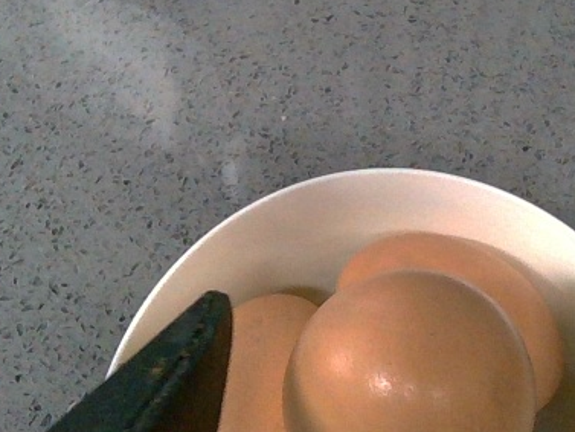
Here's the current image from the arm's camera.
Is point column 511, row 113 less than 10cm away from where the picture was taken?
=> nope
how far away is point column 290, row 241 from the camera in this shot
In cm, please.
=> 15
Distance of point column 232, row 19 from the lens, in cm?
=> 26
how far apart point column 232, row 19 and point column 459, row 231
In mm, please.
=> 159
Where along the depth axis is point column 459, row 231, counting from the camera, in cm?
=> 14
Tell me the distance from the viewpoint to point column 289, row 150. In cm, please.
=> 22
